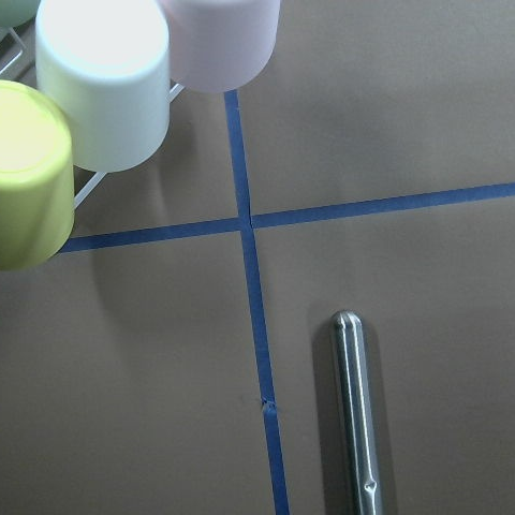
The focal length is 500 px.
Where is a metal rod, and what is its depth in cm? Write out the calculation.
Location: (350, 342)
Edges: (344, 415), (372, 411)
Size in pixels = √((372 − 344)² + (415 − 411)²) = 28 px
Real size ≈ 1.9 cm
Distance = focal length × real size / size in pixels = 500 × 1.9 / 28 = 33.9 cm
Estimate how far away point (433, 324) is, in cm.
35.8
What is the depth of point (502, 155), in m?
0.357
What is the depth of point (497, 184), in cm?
35.7
